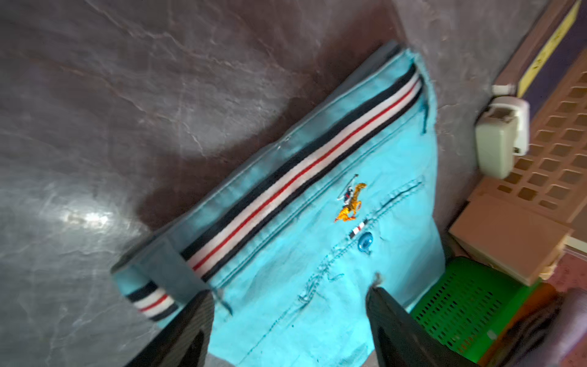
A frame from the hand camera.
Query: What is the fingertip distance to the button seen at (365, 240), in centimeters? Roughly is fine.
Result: Estimated at 10 centimeters.
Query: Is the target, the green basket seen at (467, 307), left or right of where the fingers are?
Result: Right, as far as I can tell.
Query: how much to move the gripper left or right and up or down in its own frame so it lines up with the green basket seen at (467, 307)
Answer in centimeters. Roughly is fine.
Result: Shift 26 centimeters to the right and 20 centimeters down.
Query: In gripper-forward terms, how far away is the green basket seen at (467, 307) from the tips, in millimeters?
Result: 126 millimeters or so.
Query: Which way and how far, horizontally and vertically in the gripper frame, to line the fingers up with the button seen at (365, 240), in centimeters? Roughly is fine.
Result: The alignment correction needed for the button seen at (365, 240) in gripper coordinates is 6 centimeters to the right and 3 centimeters down.
